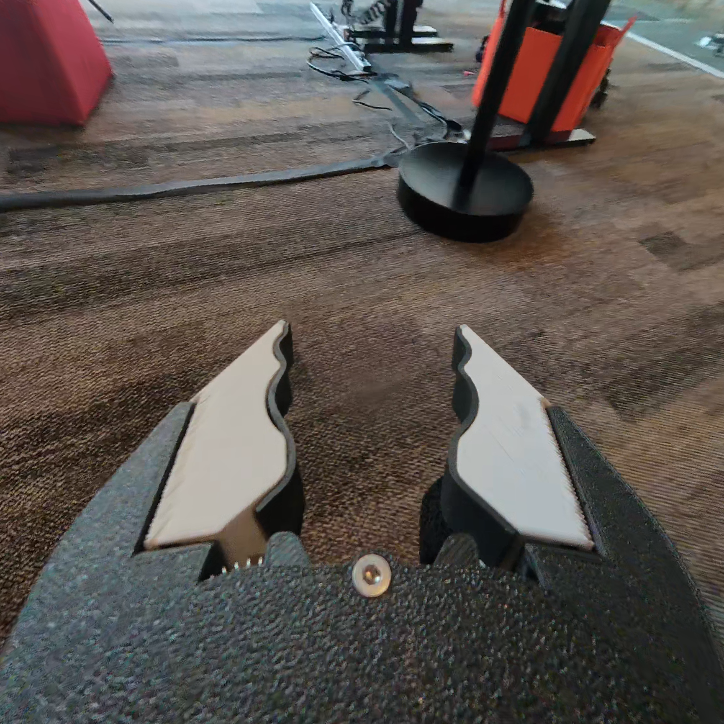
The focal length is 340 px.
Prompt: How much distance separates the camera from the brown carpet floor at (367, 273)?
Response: About 0.784 metres.

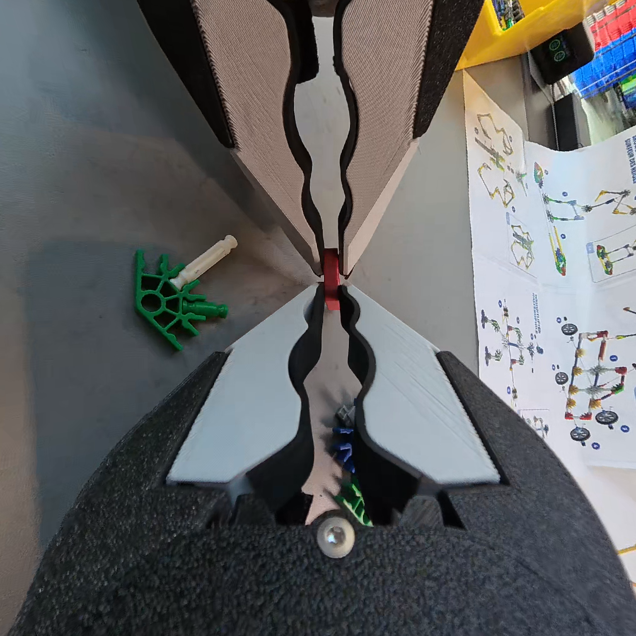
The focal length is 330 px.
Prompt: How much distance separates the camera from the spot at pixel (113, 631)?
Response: About 0.043 metres.

